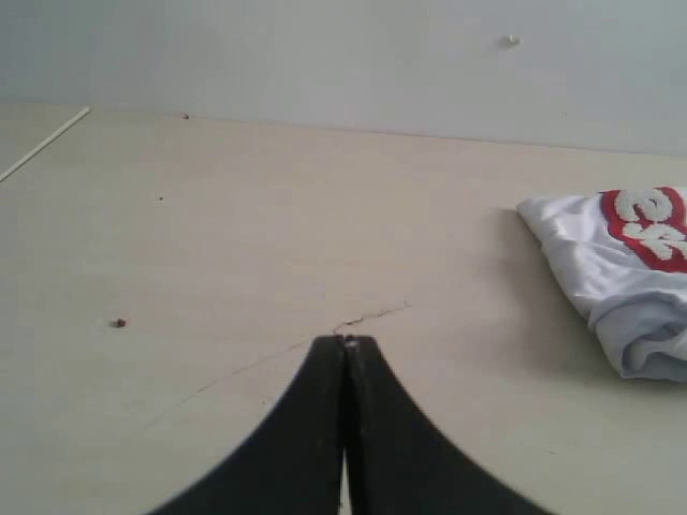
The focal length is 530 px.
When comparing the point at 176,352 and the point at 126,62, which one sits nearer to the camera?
the point at 176,352

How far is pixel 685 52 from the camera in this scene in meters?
0.610

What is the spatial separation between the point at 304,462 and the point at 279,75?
0.633 m

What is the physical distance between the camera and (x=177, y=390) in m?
0.337

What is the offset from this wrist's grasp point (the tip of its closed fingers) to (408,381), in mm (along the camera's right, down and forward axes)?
(42, 65, 227)

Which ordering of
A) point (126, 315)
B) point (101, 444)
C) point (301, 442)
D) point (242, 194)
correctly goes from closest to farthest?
point (301, 442), point (101, 444), point (126, 315), point (242, 194)

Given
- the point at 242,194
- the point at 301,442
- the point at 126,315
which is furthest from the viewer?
the point at 242,194

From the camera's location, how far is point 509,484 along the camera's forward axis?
0.291 metres

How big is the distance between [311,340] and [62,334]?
0.173 metres

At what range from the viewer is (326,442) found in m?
0.075

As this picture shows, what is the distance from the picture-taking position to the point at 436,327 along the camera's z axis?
389mm

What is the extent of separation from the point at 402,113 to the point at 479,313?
0.351 metres

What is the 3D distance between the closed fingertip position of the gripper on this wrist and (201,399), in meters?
0.241

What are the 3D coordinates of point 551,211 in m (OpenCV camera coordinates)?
(0.176, -0.018, 0.447)

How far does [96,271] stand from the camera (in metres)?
0.429

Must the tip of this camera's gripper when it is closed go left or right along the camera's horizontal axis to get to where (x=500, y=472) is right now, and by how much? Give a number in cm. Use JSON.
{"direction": "right", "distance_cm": 8.7}

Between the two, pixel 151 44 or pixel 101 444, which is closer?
pixel 101 444

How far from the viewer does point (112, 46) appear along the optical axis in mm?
648

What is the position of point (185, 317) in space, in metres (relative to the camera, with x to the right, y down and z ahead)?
(-0.115, 0.062, 0.390)

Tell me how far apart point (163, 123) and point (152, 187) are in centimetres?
16.5

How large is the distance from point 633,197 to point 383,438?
1.515ft

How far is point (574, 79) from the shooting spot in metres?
0.640

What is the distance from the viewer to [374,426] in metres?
0.080

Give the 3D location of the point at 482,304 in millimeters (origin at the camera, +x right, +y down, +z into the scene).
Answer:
(110, 55, 414)

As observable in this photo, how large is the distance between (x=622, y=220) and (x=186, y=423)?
0.375 m

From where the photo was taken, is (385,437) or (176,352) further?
(176,352)

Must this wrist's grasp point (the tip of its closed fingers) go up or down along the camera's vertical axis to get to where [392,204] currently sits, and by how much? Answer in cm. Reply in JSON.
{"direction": "up", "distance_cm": 6.2}
